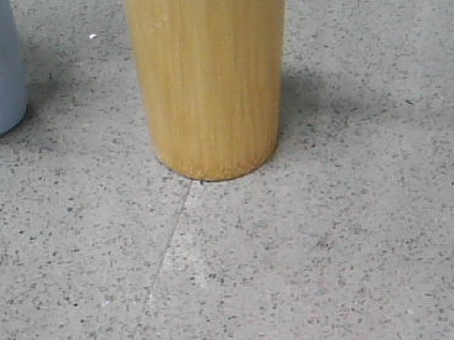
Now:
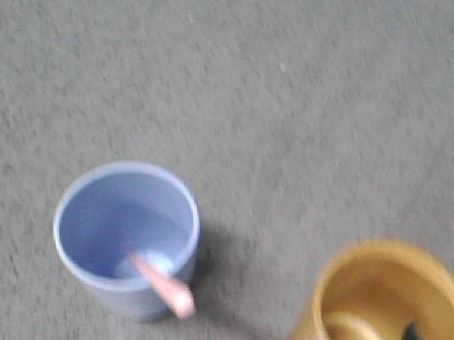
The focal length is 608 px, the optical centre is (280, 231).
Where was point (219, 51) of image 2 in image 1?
out of view
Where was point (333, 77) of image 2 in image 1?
out of view
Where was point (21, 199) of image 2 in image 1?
out of view
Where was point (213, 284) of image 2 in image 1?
[61, 97]
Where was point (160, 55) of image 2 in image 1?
out of view
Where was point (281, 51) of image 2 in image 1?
out of view
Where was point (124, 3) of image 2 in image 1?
out of view
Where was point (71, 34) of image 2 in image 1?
out of view
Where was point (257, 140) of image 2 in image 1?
out of view
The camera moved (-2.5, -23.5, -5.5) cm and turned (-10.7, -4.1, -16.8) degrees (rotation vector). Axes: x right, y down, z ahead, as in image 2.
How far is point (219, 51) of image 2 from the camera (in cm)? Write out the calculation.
Match in image 1: out of view, so can't triangulate
Estimated depth ≈ 53.4 cm
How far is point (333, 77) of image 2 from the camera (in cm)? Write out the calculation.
Match in image 1: out of view, so can't triangulate
Estimated depth ≈ 53.7 cm
